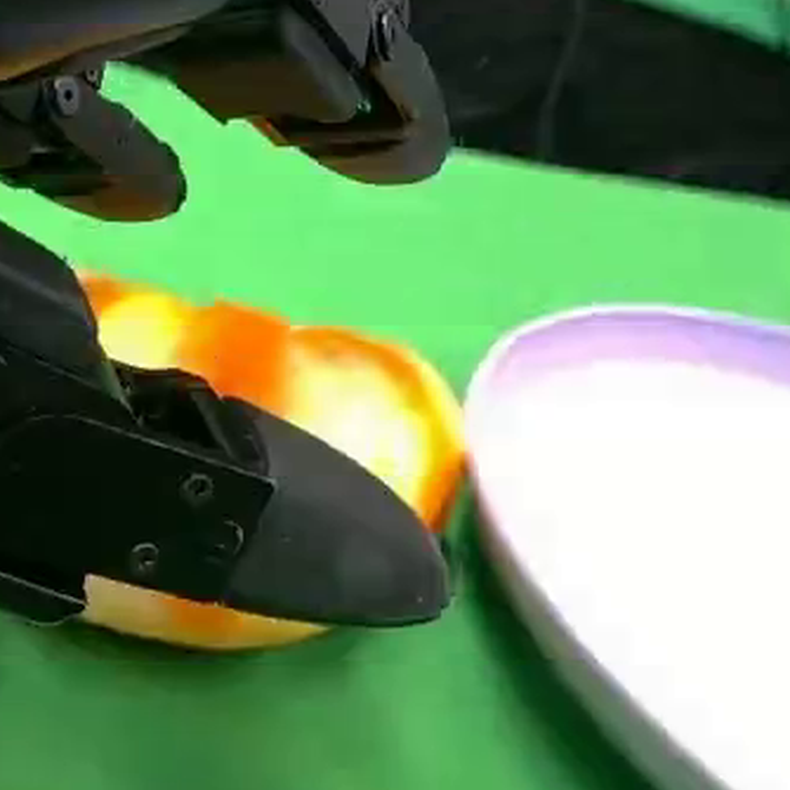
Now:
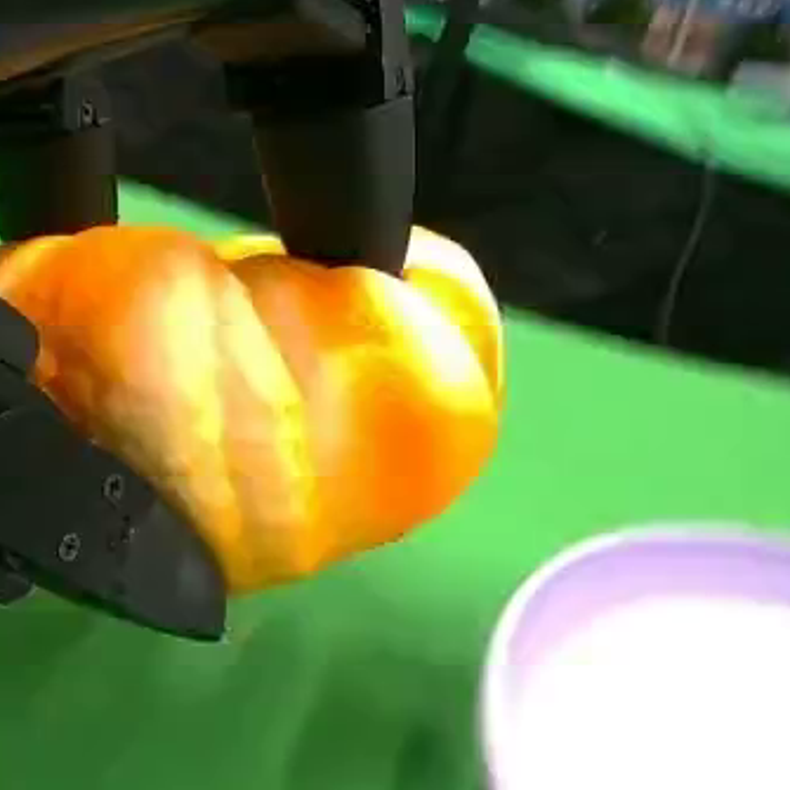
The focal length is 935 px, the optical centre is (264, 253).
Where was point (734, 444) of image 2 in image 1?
[627, 237]
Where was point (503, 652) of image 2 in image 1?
[489, 410]
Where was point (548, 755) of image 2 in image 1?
[524, 489]
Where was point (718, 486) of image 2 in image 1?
[618, 274]
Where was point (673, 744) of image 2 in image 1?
[614, 472]
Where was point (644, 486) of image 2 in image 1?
[559, 279]
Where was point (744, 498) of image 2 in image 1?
[640, 281]
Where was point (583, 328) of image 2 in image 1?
[469, 150]
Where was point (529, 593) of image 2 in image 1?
[499, 364]
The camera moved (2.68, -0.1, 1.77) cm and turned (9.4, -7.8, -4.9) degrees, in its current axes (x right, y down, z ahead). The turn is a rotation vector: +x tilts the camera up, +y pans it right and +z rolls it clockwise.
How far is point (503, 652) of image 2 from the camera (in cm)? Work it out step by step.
In image 1: (489, 410)
Lens distortion: small
Without the rotation = (489, 410) rotated by (-9.4, 7.8, 4.9) degrees = (620, 611)
Shift in x = 620 − 503 = 117 px
Pixels from centre = 620 − 264 = 356 px
Depth = (focal length × move right − pixels from centre × move ahead) / shift = (935 × 2.68 − 356 × 1.77) / 117 = (2505.8 − 630.12) / 117 = 1875.68 / 117 = 16.0 cm
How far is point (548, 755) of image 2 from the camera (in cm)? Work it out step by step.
In image 1: (524, 489)
Lens distortion: too large to triangulate
Depth by eye ≈ 17.0 cm
